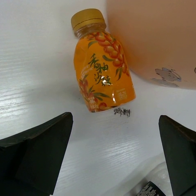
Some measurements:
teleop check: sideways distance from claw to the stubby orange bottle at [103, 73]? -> Best guess: 0.014 m to the left.
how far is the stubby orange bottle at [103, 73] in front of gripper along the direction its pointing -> 0.047 m more.
